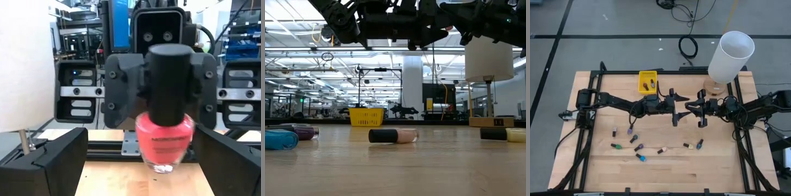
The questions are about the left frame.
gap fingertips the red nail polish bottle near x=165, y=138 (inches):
1.2
